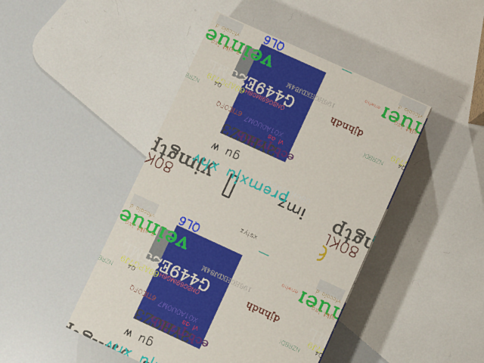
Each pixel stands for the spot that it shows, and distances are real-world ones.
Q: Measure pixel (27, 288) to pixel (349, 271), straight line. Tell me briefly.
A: approx 190 mm
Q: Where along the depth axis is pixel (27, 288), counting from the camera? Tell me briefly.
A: Roughly 537 mm from the viewpoint.
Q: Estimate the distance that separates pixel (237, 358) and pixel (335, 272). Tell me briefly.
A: Best guess: 73 mm.
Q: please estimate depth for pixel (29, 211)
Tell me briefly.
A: Around 543 mm.
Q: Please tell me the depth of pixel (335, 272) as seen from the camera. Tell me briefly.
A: About 509 mm from the camera.
